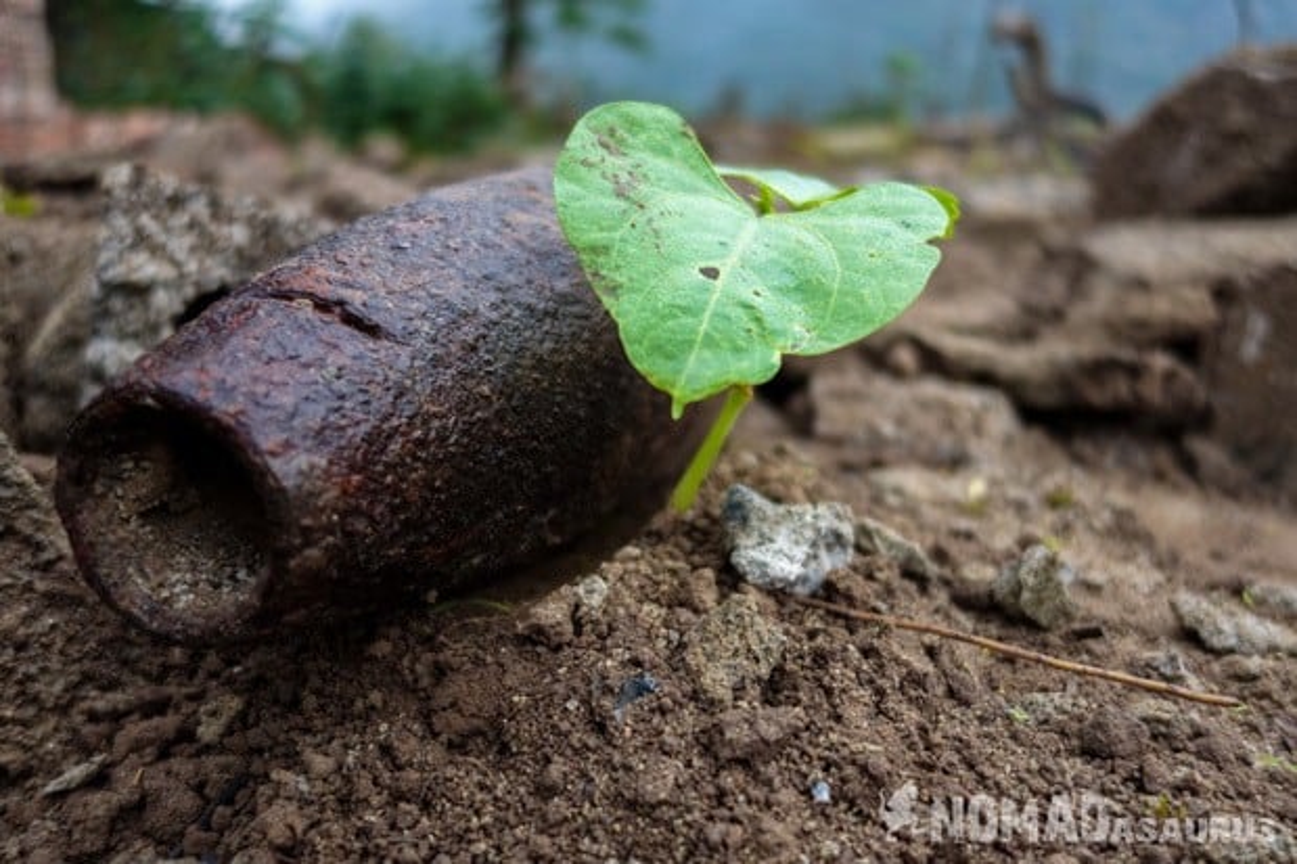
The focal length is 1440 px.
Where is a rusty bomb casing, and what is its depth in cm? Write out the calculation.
Location: (365, 427)
Edges: (70, 534), (616, 333)
Span in the image = √((616 - 70)² + (534 - 333)²) = 582 px
Real span ≈ 10.2 cm
Distance from the camera = focal length × real span / span in the image = 1440 × 10.2 / 582 = 25.2 cm
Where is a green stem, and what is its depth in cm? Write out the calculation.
Location: (710, 448)
Edges: (676, 511), (745, 385)
Span in the image = √((745 - 676)² + (511 - 385)²) = 144 px
Real span ≈ 3.0 cm
Distance from the camera = focal length × real span / span in the image = 1440 × 3.0 / 144 = 30.0 cm
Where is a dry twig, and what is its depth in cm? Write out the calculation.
Location: (1024, 655)
Edges: (793, 597), (1237, 706)
Span in the image = √((1237 - 793)² + (706 - 597)²) = 457 px
Real span ≈ 8.8 cm
Distance from the camera = focal length × real span / span in the image = 1440 × 8.8 / 457 = 27.7 cm
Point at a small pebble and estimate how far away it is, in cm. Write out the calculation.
Location: (785, 540)
Edges: (722, 524), (852, 553)
Span in the image = √((852 - 722)² + (553 - 524)²) = 133 px
Real span ≈ 2.7 cm
Distance from the camera = focal length × real span / span in the image = 1440 × 2.7 / 133 = 29.2 cm
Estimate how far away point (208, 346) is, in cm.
24.6
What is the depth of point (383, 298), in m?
0.262
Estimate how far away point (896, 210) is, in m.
0.276
